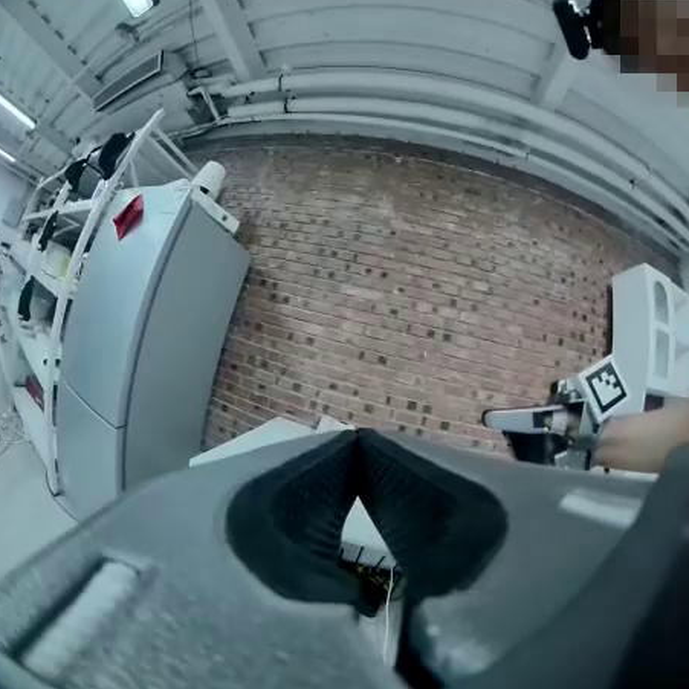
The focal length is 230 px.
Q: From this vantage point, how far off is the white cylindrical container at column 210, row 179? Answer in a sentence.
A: The camera is 94.3 centimetres from the white cylindrical container at column 210, row 179.
